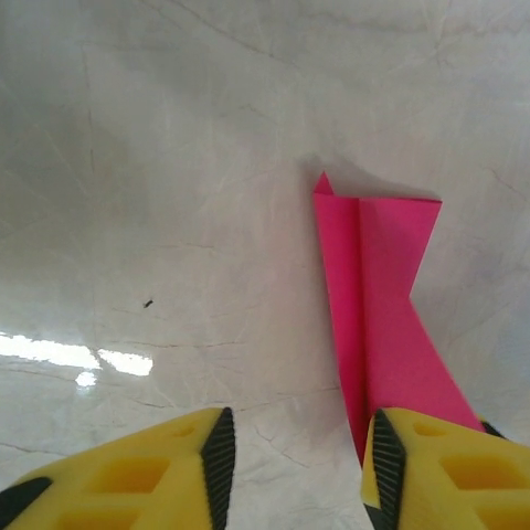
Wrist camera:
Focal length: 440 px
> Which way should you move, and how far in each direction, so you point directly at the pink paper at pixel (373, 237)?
0.03 meters to the right, 0.01 meters up.
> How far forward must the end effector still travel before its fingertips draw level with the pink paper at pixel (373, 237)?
0.08 meters.
